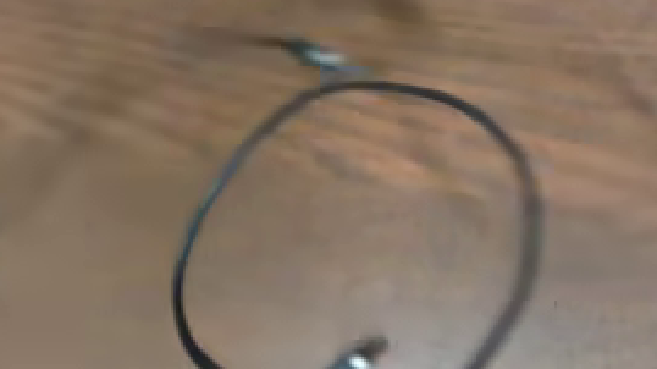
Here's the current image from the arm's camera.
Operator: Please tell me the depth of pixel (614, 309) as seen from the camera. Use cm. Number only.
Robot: 36.4
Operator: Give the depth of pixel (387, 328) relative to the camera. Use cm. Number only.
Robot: 40.8
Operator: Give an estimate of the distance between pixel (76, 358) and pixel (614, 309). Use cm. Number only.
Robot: 31.3
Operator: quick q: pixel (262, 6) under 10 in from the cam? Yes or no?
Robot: No.
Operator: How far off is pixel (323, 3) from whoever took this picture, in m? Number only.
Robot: 0.452
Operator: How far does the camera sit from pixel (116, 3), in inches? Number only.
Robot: 20.1
